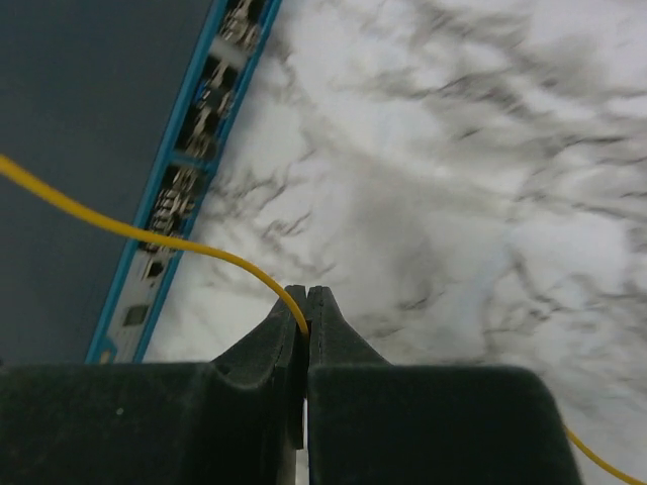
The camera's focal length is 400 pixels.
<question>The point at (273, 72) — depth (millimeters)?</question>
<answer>238mm</answer>
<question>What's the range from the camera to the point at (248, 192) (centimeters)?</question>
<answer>24.5cm</answer>
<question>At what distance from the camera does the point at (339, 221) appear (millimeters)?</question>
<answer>213mm</answer>
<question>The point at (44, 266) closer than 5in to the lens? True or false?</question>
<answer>false</answer>
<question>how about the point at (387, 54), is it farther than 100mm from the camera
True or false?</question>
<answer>true</answer>
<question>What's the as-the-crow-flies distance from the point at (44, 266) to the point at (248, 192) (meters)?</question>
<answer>0.164m</answer>
